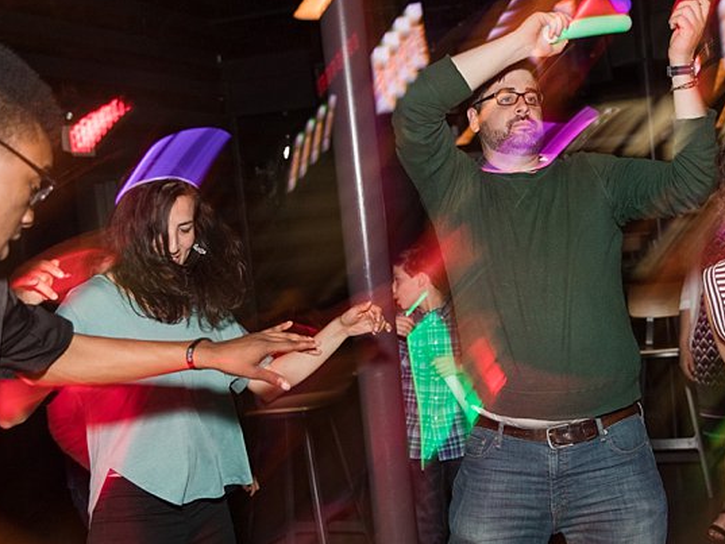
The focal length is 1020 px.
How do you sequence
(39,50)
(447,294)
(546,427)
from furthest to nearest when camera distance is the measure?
(39,50) > (447,294) > (546,427)

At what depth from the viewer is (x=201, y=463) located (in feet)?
8.02

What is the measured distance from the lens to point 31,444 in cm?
602

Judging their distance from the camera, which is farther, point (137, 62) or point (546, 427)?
point (137, 62)

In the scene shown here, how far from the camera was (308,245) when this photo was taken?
8.43 m

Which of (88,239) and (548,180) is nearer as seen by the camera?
(548,180)

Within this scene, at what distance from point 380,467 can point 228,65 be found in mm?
5309

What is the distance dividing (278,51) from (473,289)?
5789mm

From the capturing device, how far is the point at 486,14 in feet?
8.74

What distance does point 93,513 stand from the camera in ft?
7.84

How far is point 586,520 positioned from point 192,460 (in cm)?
92

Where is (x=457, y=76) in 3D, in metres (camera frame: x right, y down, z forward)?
(0.20, -0.40, 2.11)

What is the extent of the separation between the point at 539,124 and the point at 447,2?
201 inches

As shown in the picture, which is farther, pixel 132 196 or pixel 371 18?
pixel 371 18

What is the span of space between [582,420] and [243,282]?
1036 mm

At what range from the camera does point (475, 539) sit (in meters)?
2.23

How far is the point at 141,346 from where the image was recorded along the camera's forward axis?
219 cm

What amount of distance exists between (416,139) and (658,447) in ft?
12.3

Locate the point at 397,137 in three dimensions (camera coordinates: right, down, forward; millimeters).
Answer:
(80, -300, 2290)

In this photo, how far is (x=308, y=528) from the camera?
16.5 ft

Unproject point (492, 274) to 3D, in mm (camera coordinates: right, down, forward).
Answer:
(288, 6, 2258)

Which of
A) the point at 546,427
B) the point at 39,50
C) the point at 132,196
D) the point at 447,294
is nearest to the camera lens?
the point at 546,427

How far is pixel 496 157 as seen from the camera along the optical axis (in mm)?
2381
